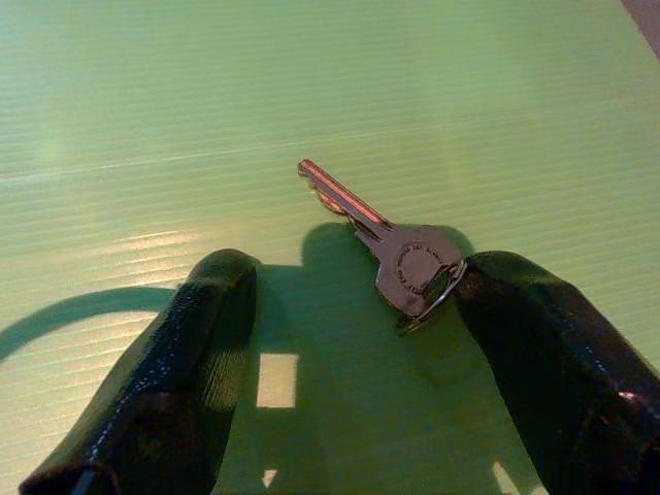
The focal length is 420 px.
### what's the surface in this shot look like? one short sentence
It's a light green, slightly shiny sheet with shadows across it.

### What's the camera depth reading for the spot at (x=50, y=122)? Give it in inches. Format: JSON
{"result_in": 4.8}

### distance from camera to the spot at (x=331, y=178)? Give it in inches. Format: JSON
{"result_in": 4.5}

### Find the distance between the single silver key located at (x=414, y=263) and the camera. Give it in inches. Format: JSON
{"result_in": 4.1}

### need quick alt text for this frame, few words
Metal key between two dark gripper fingers

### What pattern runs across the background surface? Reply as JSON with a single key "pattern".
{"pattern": "fine parallel lines"}

